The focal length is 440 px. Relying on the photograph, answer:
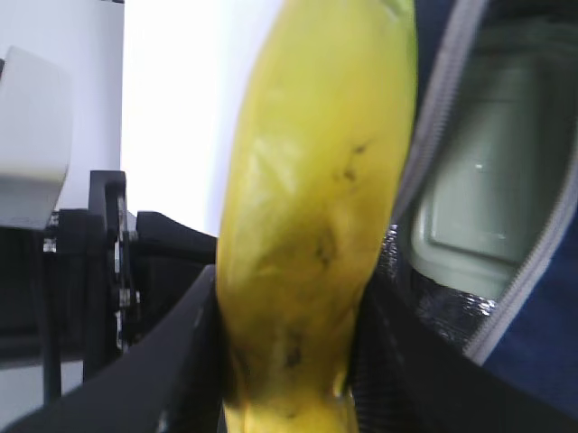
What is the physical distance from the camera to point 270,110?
0.085 m

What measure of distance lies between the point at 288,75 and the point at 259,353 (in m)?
0.059

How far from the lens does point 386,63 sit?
0.085 metres

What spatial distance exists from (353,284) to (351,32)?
5.1 centimetres

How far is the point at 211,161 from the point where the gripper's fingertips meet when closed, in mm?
424

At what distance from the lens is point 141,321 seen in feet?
0.661

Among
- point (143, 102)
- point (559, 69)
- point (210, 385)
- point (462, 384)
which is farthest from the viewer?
point (143, 102)

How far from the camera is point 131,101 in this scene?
2.155 ft

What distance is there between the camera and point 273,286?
91mm

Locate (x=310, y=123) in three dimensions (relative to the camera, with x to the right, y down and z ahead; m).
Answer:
(0.004, -0.015, 0.084)

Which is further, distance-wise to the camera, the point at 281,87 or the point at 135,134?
the point at 135,134

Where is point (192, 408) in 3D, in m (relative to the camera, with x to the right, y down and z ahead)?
(-0.017, 0.035, 0.076)

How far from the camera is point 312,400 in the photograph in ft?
0.330

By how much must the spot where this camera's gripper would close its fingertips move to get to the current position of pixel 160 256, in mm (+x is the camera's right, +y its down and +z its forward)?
(-62, 2, 93)

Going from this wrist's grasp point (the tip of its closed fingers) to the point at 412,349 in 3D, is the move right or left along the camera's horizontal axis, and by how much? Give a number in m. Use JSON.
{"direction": "right", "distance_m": 0.022}

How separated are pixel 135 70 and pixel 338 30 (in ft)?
2.007

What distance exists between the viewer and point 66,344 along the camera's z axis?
7.95 inches

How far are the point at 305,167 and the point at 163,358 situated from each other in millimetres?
42

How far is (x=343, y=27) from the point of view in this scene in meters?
0.082

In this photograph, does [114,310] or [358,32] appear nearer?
[358,32]

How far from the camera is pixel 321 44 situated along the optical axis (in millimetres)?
83

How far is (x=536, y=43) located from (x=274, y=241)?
16.5 cm

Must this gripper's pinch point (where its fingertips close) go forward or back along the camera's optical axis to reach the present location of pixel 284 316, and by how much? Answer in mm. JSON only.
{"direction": "back", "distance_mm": 28}

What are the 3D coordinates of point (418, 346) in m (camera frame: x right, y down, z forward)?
(0.022, 0.026, 0.079)

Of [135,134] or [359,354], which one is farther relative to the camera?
[135,134]

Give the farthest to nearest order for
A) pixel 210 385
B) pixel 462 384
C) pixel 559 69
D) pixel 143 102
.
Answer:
pixel 143 102
pixel 559 69
pixel 210 385
pixel 462 384
